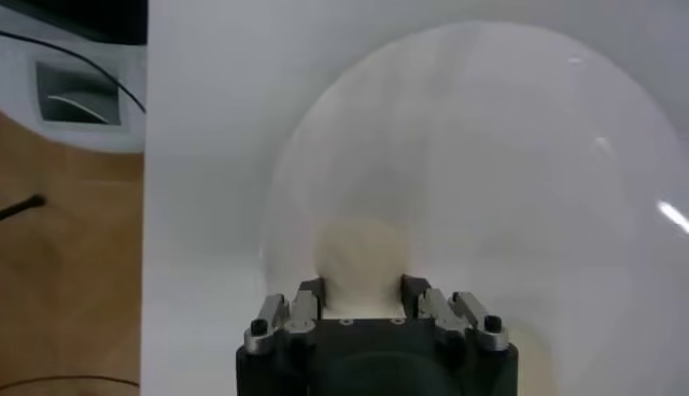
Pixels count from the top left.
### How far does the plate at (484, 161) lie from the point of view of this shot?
25.9 cm

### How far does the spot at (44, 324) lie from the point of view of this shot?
97.4 cm

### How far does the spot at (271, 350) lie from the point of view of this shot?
14.2 cm

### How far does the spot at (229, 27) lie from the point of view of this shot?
25.7 cm

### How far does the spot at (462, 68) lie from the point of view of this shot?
24.5 cm

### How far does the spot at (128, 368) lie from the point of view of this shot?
98.7 cm

